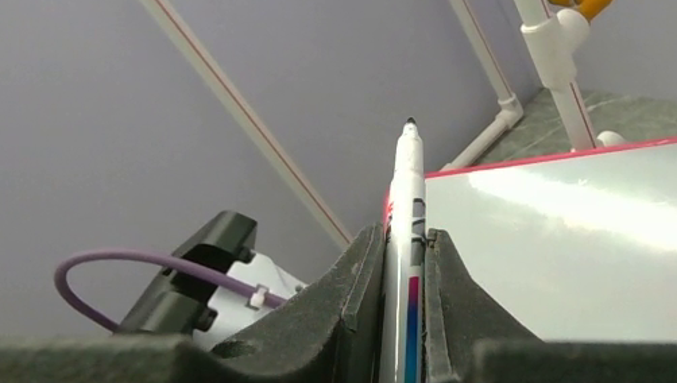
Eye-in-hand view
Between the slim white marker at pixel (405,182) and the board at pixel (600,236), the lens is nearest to the slim white marker.
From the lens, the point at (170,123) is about 0.788 meters away.
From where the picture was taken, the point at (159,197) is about 0.811 meters away.
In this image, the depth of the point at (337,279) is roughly 0.108 meters.
